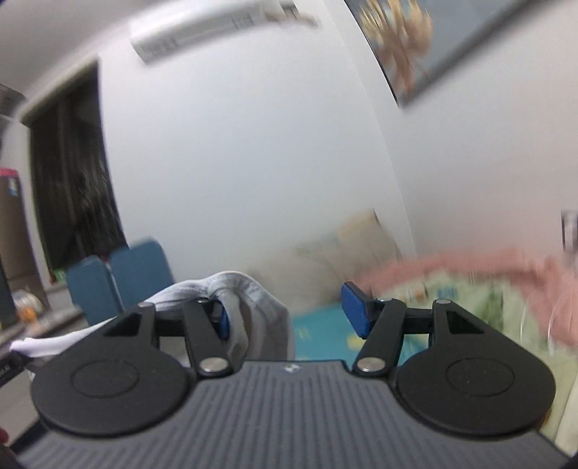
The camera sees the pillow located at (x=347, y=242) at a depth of 1.23 meters.
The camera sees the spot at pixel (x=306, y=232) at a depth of 1.36 meters.
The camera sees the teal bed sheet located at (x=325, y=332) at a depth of 0.88 meters.
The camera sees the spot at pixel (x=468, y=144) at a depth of 0.75 meters.
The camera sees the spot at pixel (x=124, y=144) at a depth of 1.29 meters.
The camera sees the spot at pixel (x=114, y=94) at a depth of 1.27 meters.
